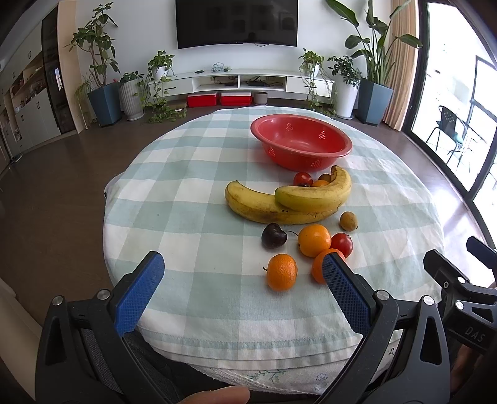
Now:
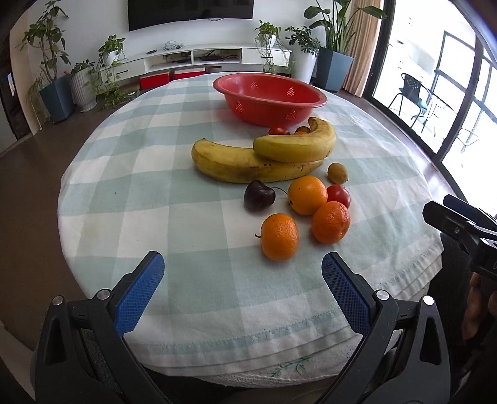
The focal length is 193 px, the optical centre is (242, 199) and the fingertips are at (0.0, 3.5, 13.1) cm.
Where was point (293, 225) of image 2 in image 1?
[292, 265]
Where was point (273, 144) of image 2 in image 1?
[290, 196]
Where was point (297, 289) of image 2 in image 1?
[288, 316]
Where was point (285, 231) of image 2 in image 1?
[284, 270]
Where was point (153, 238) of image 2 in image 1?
[185, 258]
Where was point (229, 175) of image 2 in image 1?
[253, 216]
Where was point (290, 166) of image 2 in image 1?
[304, 214]
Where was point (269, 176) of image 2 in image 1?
[285, 220]
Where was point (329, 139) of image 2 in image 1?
[342, 192]
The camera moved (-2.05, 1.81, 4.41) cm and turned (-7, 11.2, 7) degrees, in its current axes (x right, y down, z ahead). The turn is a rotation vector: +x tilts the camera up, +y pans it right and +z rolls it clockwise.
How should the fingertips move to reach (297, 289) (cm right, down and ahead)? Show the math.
Same point in image 1: (288, 316)
Lens distortion: too large to triangulate
Estimated depth: about 14.2 cm
Right of the camera: about 4.5 cm
Down from the camera: about 7.4 cm
Offset = (right, down, depth) - fingertips = (4.5, 7.4, 14.2) - (0.0, 3.5, 13.1) = (4.5, 3.9, 1.1) cm
Between the fingers? no
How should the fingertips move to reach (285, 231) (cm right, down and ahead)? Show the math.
Same point in image 1: (284, 270)
Lens distortion: too large to triangulate
Estimated depth: about 14.4 cm
Right of the camera = (x - centre x) * depth / focal length = (285 - 242) * 14.4 / 193 = 3.2 cm
Down from the camera = (y - centre y) * depth / focal length = (231 - 199) * 14.4 / 193 = 2.4 cm
Offset = (right, down, depth) - fingertips = (3.2, 2.4, 14.4) - (0.0, 3.5, 13.1) = (3.2, -1.1, 1.3) cm
Between the fingers? no
